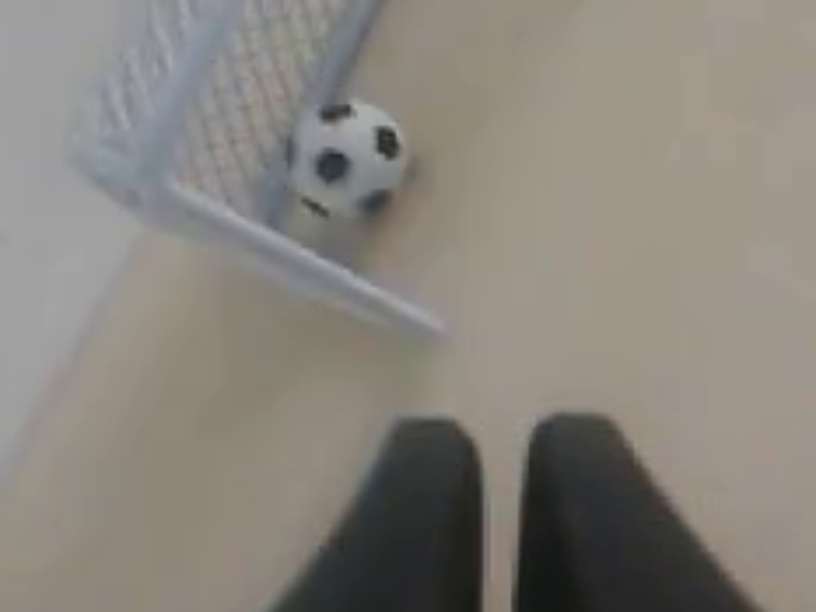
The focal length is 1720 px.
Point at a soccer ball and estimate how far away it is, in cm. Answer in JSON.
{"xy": [351, 155], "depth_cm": 51.2}
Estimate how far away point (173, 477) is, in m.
0.519
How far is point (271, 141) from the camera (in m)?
0.536
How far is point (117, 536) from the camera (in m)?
0.524
